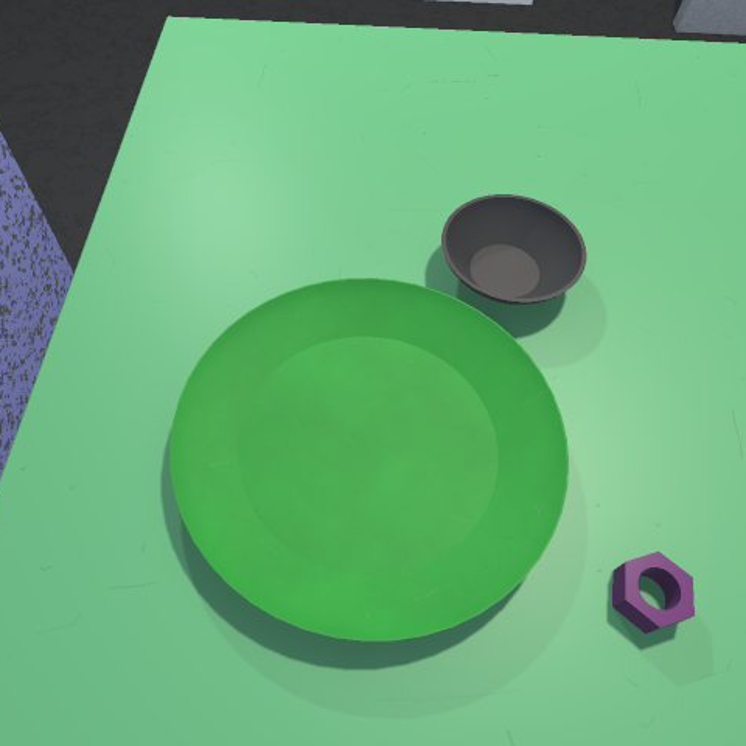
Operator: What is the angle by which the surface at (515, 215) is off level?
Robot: About 52 deg.
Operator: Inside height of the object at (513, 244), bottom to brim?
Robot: About 0.030 m.
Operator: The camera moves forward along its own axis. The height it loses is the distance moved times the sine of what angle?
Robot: About 58 deg.
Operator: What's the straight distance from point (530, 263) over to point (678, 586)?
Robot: About 0.265 m.
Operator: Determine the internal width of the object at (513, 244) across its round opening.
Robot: About 0.104 m.
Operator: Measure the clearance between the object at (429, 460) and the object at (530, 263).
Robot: About 0.012 m.
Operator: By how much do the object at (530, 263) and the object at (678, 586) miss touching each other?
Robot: About 0.185 m.
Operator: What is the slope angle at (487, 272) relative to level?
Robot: About 0 deg.
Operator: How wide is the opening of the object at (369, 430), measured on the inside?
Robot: About 0.254 m.
